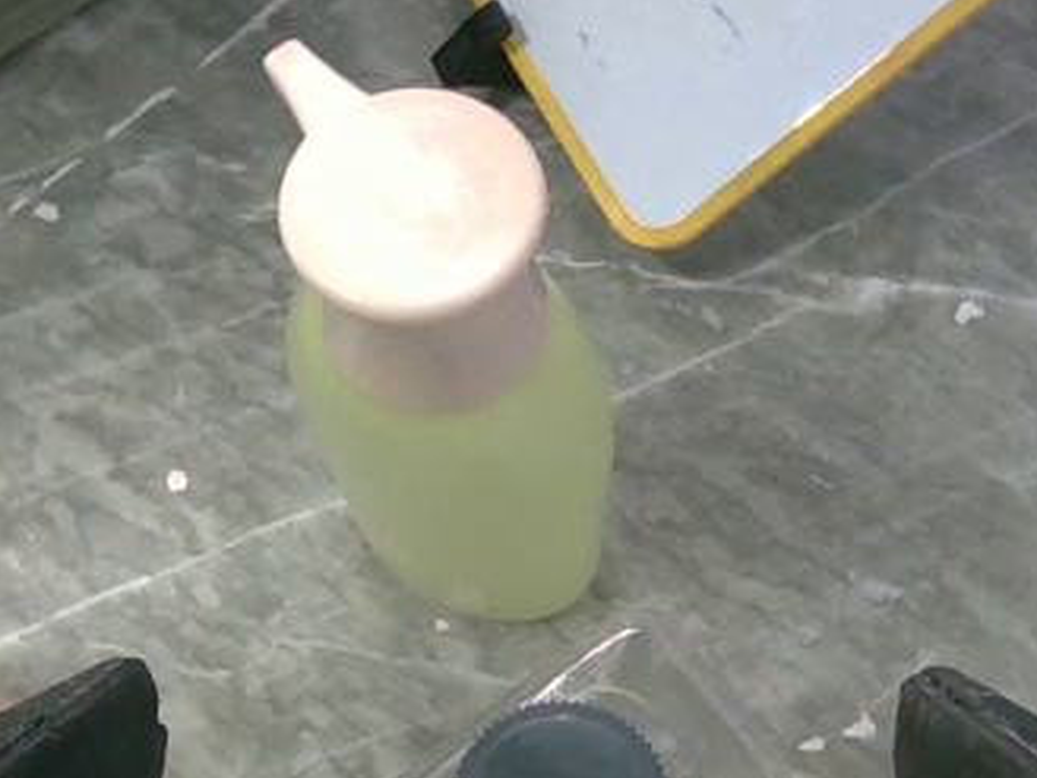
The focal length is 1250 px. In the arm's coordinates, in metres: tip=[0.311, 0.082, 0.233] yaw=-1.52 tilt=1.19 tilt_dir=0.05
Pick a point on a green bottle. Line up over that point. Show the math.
Green bottle: at (447, 381)
Where the gripper would land: (551, 739)
Gap right in the picture ≈ -0.022 m
Gap up in the picture ≈ 0.074 m
Picture right, in the arm's axes = (cos(yaw), sin(yaw)) = (cos(-1.52), sin(-1.52)) = (0.051, -0.999)
Picture up, in the arm's axes = (-sin(yaw), cos(yaw)) = (0.999, 0.051)
Move = gap right × picture right + gap up × picture up = -0.022 × (0.051, -0.999) + 0.074 × (0.999, 0.051) = (0.073, 0.026) m
New position = tip + move = (0.311, 0.082) + (0.073, 0.026) = (0.384, 0.108) m
Length of the move = √(0.073² + 0.026²) = 0.077 m
Already lined up (within 0.02 m)? 0.077 ≥ 0.02, so no
